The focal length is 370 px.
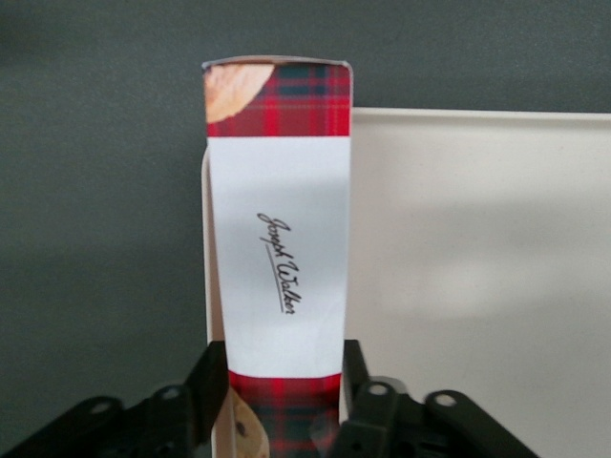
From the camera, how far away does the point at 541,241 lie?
21.6 centimetres

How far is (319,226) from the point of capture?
126 millimetres

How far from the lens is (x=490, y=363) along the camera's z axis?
229 mm

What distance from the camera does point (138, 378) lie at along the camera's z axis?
23.4 centimetres

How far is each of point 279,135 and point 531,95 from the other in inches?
6.64

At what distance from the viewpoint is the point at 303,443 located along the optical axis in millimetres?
146

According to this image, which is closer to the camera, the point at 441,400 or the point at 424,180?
the point at 441,400

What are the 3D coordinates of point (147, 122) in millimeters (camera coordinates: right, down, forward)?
(-91, -63, 209)

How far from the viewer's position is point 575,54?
0.671 ft

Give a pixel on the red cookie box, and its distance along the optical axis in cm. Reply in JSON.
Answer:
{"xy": [279, 238], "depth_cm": 12.8}

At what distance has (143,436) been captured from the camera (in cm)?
9.2

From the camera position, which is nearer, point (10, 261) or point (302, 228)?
point (302, 228)

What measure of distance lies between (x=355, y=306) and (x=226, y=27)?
0.174 metres

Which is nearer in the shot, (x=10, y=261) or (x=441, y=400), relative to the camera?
(x=441, y=400)

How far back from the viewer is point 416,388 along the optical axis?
0.232 m

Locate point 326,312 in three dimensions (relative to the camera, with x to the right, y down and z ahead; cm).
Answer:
(0.7, 2.8, 13.4)

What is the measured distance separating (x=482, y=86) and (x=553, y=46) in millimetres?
43

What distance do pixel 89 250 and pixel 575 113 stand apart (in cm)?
29.4
